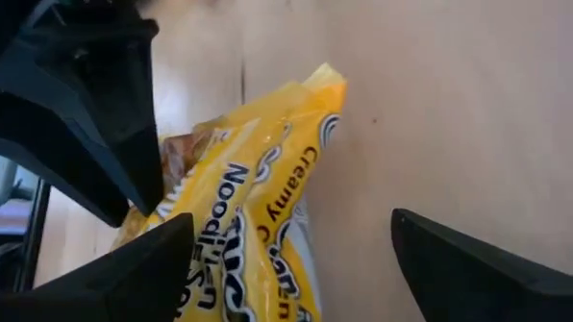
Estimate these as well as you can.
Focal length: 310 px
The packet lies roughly 3 centimeters from the fingertips.
